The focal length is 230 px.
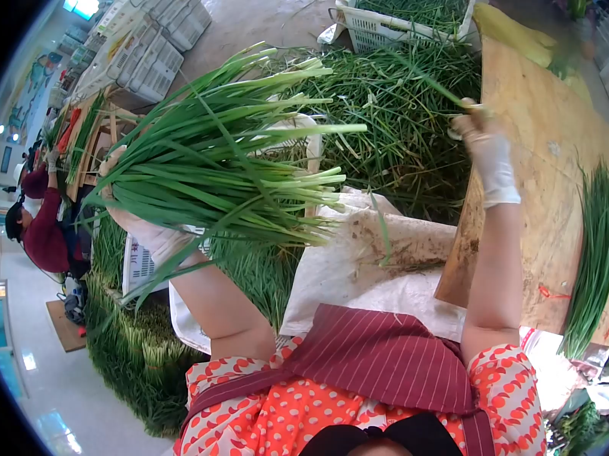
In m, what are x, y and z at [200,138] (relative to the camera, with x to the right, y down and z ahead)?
(-0.113, -0.094, 0.219)

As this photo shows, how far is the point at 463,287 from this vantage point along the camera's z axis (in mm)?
291

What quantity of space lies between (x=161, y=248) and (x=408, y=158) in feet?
1.776

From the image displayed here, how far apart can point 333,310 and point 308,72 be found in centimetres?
27.5

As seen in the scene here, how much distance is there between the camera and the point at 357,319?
10.13 inches

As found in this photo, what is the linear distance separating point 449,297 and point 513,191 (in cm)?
18.8

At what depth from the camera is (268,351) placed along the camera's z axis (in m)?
0.264

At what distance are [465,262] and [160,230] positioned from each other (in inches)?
16.23

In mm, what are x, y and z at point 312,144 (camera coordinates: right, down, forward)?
(17, -193, 512)

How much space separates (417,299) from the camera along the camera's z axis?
0.339 metres

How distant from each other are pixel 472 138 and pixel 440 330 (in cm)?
28.0

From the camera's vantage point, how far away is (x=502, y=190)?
18.8cm

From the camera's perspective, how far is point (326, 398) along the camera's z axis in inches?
6.99

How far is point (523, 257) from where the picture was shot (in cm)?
25.3

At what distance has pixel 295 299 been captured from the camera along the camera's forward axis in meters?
0.395

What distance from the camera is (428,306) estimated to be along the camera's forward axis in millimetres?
324

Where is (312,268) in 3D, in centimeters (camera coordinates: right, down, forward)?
(1.3, 7.0, 39.8)
